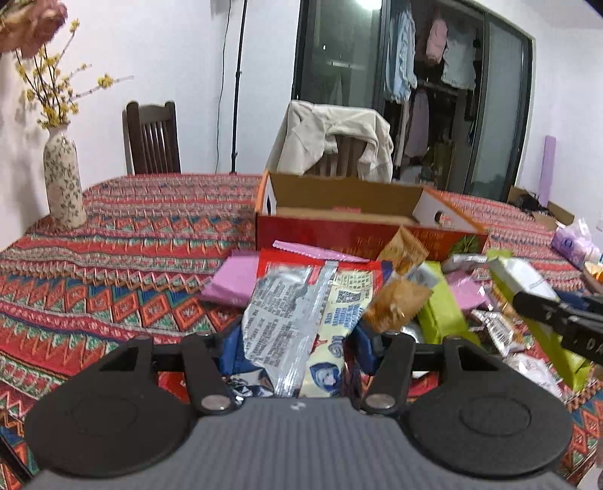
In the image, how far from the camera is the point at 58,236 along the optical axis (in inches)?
13.90

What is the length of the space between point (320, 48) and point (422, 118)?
1.905 meters

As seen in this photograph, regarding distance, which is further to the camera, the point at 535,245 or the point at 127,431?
the point at 535,245

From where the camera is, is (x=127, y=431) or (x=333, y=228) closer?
(x=127, y=431)

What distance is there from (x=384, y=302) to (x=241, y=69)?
73.16 inches

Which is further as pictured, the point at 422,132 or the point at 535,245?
the point at 422,132

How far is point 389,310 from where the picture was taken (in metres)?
0.227

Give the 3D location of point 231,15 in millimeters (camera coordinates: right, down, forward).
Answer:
(-441, -1527, 1308)

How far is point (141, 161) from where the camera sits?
31.25 inches

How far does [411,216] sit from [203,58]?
1473 millimetres

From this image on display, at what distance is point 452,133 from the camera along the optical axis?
345.6 centimetres

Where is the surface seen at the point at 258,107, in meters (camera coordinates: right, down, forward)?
(-0.277, -0.972, 1.715)

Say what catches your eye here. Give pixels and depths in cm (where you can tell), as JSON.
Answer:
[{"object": "purple tissue pack", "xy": [575, 245]}, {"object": "red cardboard box", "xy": [320, 230], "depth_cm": 31.9}, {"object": "red patterned cloth", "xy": [113, 264], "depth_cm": 31.1}, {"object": "beige jacket", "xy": [303, 139], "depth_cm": 119.3}, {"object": "dark wooden chair", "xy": [153, 140], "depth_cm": 89.6}, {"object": "flowered vase", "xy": [64, 181], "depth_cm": 34.3}]

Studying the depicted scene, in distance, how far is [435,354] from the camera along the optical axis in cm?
8.9

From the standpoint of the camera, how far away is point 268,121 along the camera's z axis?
5.870 ft

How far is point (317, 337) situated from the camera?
0.406 feet

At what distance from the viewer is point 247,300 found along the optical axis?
0.847ft

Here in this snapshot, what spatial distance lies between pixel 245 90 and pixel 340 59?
0.792 m
